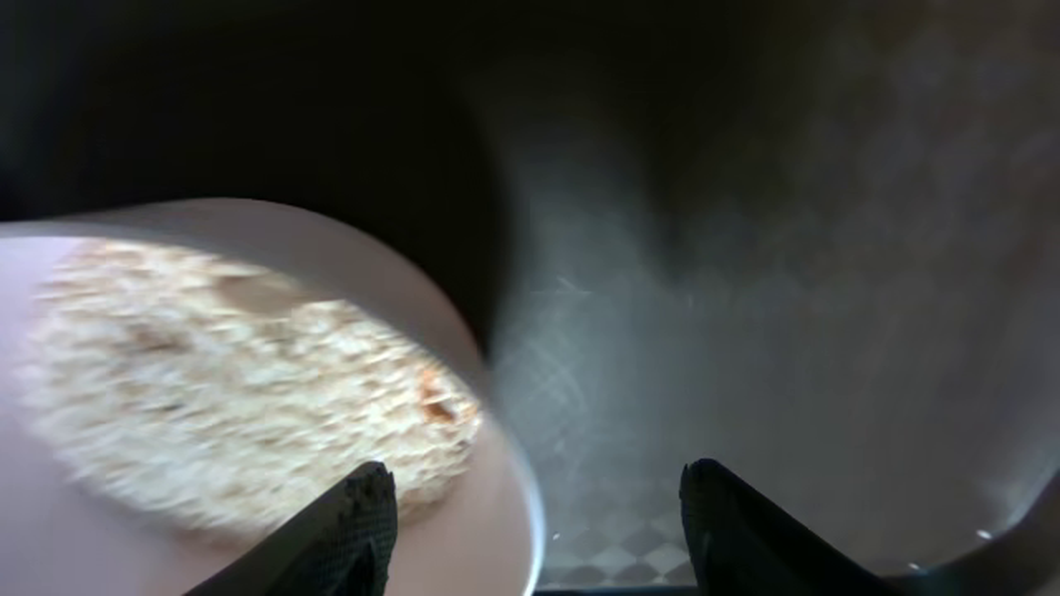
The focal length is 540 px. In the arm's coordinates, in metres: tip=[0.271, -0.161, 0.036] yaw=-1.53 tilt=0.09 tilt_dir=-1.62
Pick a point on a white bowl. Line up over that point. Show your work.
White bowl: at (78, 548)
Spot straight below the gripper: (514, 353)
Error right in the picture ≈ -0.103 m
Error up in the picture ≈ -0.035 m
Picture right, in the arm's axes = (cos(yaw), sin(yaw)) = (cos(-1.53), sin(-1.53)) = (0.041, -0.999)
Picture up, in the arm's axes = (-sin(yaw), cos(yaw)) = (0.999, 0.041)
Move = error right * picture right + error up * picture up = -0.103 * (0.041, -0.999) + (-0.035) * (0.999, 0.041) = (-0.039, 0.101) m
New position = tip + move = (0.271, -0.161) + (-0.039, 0.101) = (0.232, -0.060) m
Distance to move = sqrt((-0.039)^2 + 0.101^2) = 0.108 m
Lined up before the move (within 0.02 m)? 0.108 >= 0.02, so no
